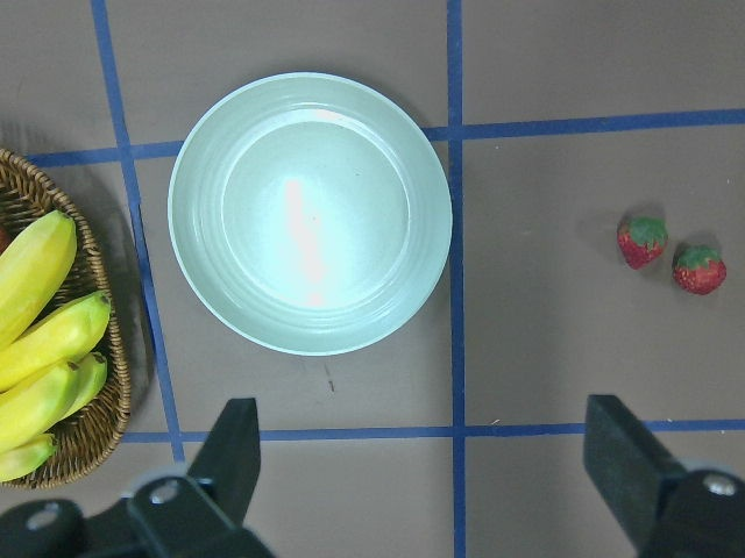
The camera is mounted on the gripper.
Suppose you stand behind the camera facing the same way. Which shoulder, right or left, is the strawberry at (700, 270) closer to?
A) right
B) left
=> A
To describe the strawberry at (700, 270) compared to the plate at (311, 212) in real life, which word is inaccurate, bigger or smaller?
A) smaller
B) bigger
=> B
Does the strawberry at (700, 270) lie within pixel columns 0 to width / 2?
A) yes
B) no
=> B
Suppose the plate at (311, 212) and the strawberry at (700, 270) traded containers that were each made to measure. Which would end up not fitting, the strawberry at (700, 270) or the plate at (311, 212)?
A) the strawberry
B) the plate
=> B
